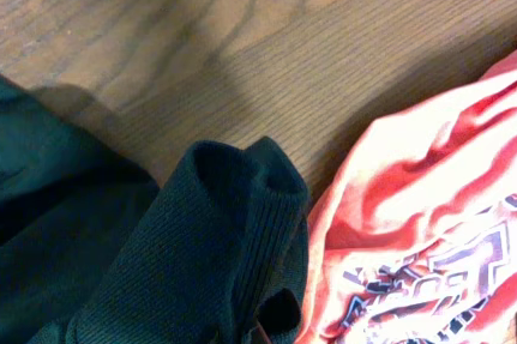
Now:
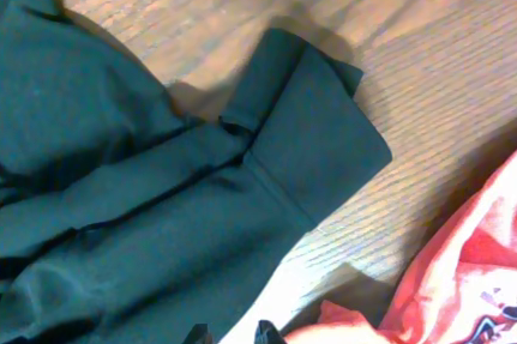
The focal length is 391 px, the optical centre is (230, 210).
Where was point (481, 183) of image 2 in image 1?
[333, 175]
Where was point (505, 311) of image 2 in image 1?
[369, 287]
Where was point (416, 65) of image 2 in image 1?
[262, 74]
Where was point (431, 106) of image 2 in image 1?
[280, 110]
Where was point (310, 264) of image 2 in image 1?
hidden
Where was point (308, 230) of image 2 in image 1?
hidden
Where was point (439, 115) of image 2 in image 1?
[288, 119]
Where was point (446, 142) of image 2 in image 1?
[298, 142]
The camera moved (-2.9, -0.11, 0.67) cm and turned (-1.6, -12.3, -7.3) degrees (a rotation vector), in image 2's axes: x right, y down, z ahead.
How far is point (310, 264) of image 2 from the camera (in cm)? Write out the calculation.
Same point in image 1: hidden, so can't triangulate
Estimated depth ≈ 27.8 cm
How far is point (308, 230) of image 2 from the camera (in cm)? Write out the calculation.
Same point in image 1: hidden, so can't triangulate
Estimated depth ≈ 27.0 cm
